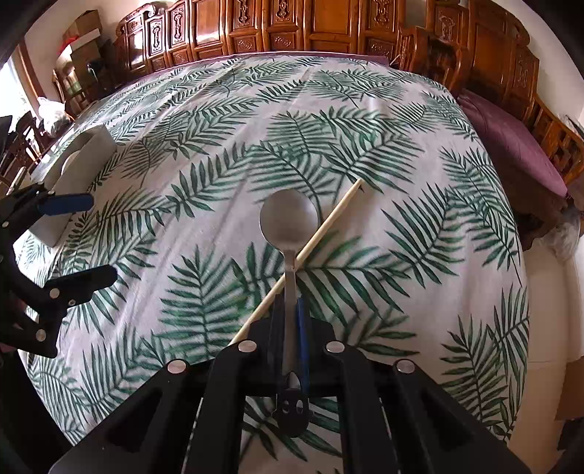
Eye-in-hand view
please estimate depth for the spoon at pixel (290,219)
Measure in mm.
157 millimetres.
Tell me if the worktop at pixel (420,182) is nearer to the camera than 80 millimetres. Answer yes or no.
No.
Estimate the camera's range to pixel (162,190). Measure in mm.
203 millimetres.
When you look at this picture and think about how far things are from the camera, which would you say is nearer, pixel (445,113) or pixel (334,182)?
Pixel (334,182).
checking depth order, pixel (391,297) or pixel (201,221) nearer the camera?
Pixel (391,297).
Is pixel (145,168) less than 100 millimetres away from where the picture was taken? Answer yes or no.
No.
